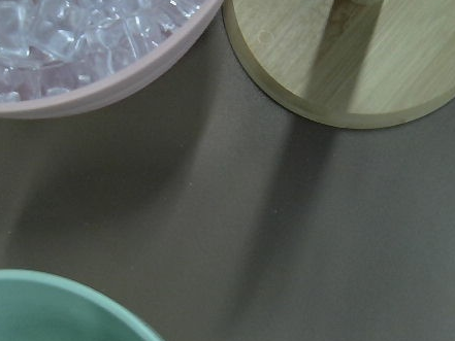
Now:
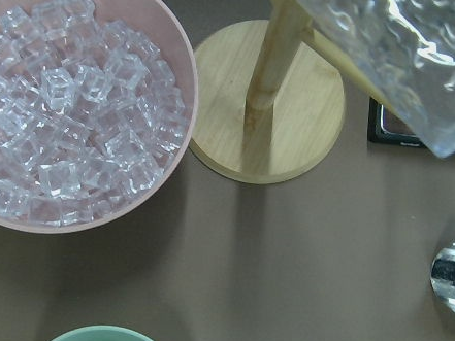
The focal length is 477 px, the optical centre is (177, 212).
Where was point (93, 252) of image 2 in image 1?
[46, 171]
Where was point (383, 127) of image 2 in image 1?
out of view
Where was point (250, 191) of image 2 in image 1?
[309, 132]
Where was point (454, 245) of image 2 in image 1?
out of view
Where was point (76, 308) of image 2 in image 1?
[3, 248]
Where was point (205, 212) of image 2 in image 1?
[231, 150]
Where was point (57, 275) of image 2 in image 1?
out of view
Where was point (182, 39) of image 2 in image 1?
out of view
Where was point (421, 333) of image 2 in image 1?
out of view
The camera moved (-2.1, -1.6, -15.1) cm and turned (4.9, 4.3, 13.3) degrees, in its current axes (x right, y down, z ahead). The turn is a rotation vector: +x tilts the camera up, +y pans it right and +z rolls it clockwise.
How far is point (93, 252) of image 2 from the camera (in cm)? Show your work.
In image 1: (46, 171)
Lens distortion: small
Without the rotation = (46, 171) rotated by (-4.9, -4.3, -13.3) degrees = (6, 247)
Disparity in x = 6 - 93 = -87 px
Pixels from centre = 6 - 177 = -171 px
Depth = (focal length × move right - pixels from centre × move ahead) / disparity = (477 × (-2.1) - (-171) × (-15.1)) / (-87) = (-1001.7 - 2582.1) / (-87) = -3583.8 / (-87) = 41.2 cm
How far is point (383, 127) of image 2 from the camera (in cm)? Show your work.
In image 1: out of view, so can't triangulate
Depth by eye ≈ 41.6 cm
